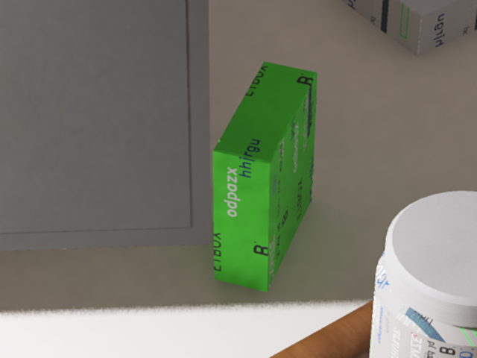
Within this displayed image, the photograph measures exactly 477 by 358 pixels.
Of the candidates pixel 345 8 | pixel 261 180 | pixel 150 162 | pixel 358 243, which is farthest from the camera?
pixel 345 8

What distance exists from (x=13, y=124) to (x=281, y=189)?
16.4cm

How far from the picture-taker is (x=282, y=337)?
0.79 meters

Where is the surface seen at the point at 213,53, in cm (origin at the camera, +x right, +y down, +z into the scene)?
(-1.5, -7.3, 96.2)

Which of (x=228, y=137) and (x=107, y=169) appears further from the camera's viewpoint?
(x=228, y=137)

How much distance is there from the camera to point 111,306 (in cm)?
80.4

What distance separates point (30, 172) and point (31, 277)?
0.14 meters

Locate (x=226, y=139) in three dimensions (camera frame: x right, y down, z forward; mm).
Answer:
(-6, -18, 770)

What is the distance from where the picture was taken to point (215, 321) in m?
0.80

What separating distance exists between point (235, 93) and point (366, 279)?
16.4cm

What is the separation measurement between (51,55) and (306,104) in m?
0.18

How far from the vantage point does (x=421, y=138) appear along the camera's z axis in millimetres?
904

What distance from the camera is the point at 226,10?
3.267ft

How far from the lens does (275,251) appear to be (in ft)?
2.65

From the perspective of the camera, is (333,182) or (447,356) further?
(333,182)

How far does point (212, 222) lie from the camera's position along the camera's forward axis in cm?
85.1

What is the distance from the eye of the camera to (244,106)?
2.588 ft
